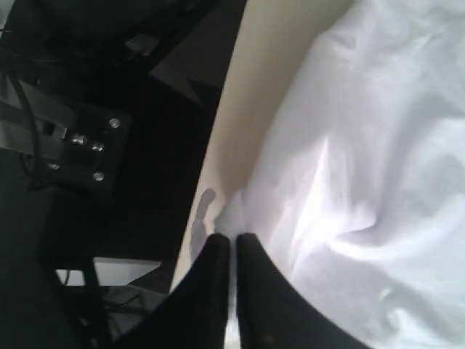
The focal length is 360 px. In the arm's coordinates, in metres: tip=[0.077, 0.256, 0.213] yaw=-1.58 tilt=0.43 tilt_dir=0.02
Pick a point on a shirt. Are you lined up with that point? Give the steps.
Shirt: pixel (363, 182)
Going straight down, the gripper lands at: (228, 214)
Error right in the image ≈ 0.117 m
Error up in the image ≈ 0.030 m
Image right, in the arm's axes = (cos(yaw), sin(yaw)) = (cos(-1.58), sin(-1.58)) = (-0.009, -1.000)
Image up, in the arm's axes = (-sin(yaw), cos(yaw)) = (1.000, -0.009)
Move = error right × image right + error up × image up = 0.117 × (-0.009, -1.000) + 0.030 × (1.000, -0.009) = (0.029, -0.117) m
Target = tip + move = (0.077, 0.256) + (0.029, -0.117) = (0.106, 0.139) m
Length of the move = √(0.029² + (-0.117)²) = 0.121 m
Lined up (within 0.02 m)? 0.121 ≥ 0.02, so no
